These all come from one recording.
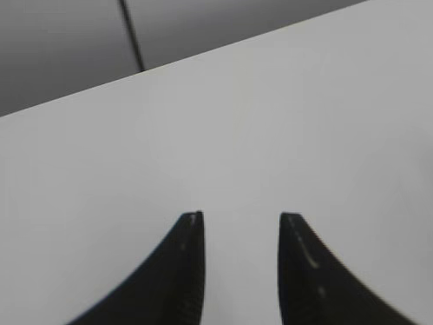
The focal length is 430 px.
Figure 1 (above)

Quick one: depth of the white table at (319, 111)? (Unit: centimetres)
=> About 41.0 cm.
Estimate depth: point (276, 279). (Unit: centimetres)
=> I'd estimate 31.3 cm.
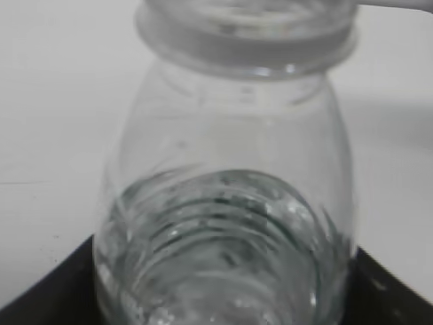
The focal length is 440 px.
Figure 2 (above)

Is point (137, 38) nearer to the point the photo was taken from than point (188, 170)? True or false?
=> False.
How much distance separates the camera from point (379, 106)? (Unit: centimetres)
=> The depth is 31.6 cm.
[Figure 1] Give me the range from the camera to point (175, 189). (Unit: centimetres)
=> Its depth is about 37.5 cm.
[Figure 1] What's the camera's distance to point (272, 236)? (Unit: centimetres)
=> Its depth is about 33.4 cm.
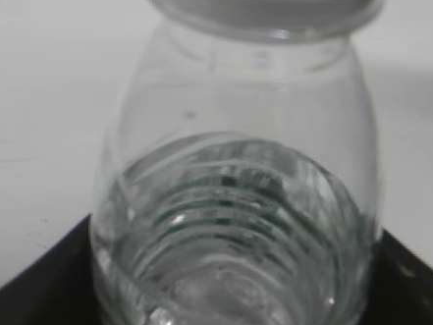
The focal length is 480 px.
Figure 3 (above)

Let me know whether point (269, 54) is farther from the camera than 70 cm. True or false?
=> False.
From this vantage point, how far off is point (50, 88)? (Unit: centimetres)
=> Close to 29.4 cm.
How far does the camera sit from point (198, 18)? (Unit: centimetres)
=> 38.0 cm or so.
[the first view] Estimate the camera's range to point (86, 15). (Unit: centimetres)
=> Roughly 46.3 cm.
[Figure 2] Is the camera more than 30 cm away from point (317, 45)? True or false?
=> True.
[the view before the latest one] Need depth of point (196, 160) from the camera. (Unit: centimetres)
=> Depth: 25.6 cm.
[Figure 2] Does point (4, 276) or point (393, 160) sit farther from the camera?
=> Point (393, 160) is deeper.
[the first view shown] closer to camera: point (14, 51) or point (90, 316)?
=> Going with point (90, 316).
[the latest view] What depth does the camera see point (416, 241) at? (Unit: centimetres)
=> I'd say 20.9 cm.
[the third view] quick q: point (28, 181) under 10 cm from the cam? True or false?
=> False.
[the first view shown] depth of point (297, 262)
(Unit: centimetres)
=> I'd say 9.1 cm.
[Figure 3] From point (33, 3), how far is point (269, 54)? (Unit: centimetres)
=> I get 19.8 cm.
